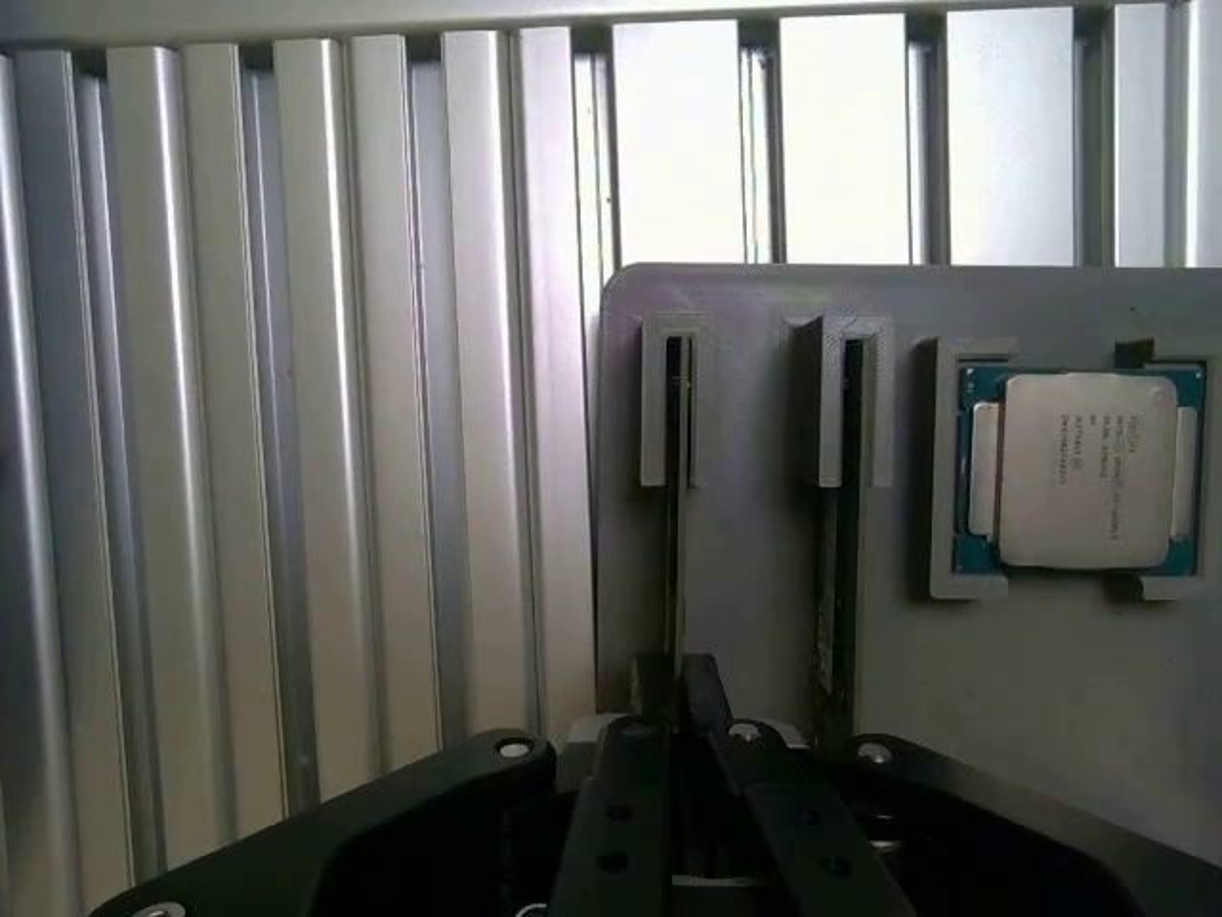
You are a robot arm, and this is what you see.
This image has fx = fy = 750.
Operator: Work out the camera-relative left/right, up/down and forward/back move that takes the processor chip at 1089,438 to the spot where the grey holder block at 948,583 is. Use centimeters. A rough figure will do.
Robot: left by 3 centimeters / down by 3 centimeters / forward by 1 centimeter
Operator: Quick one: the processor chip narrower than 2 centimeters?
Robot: no
